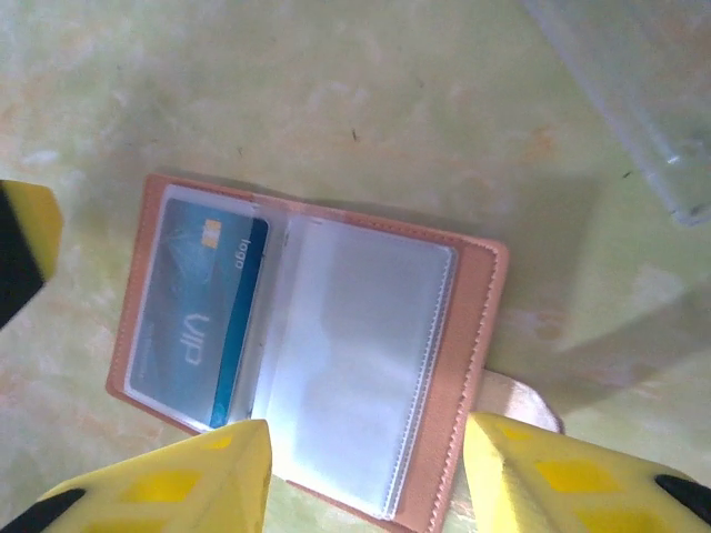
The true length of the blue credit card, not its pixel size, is 8.9cm.
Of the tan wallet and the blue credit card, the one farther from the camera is the blue credit card.
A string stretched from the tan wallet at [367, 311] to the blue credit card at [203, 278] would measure 7.4cm.
